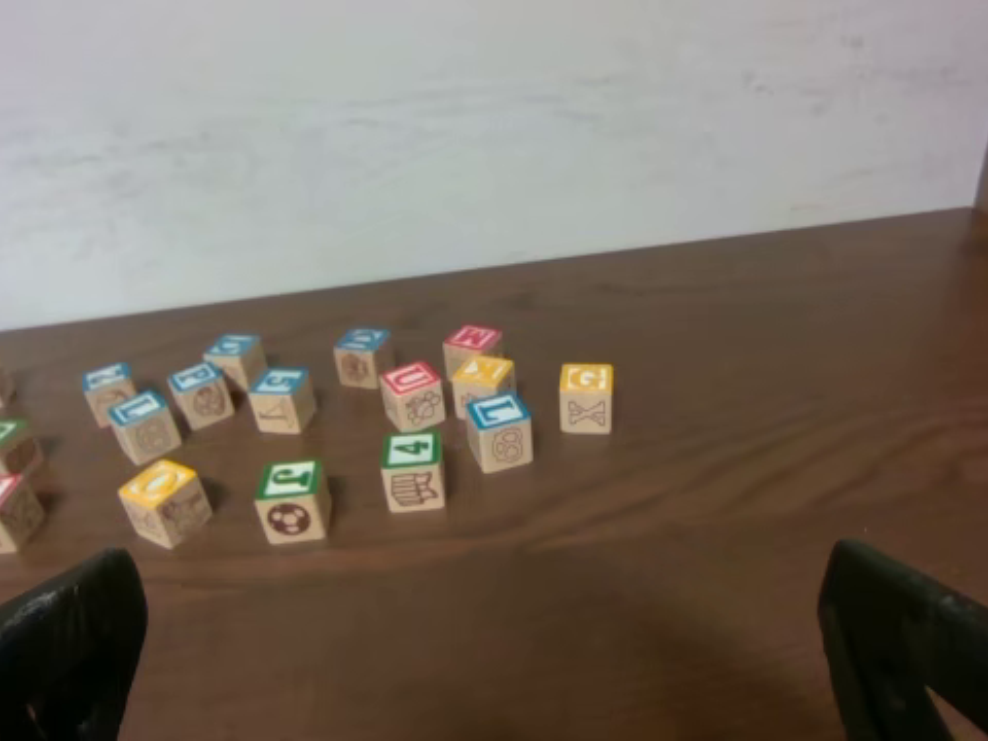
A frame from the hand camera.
Q1. Would a right-to-left scan of this photo reach the green-faced cube @ (293,501) before the yellow-faced cube @ (585,377)?
A1. no

Q2. To close the sideways distance to the green-faced cube @ (293,501), should the arm shift right or left as seen by the wrist camera?
A2. left

Q3. If the image is covered over from the bottom upward, is the yellow-faced cube @ (585,377) hidden before the green-faced cube @ (293,501)?
A3. no

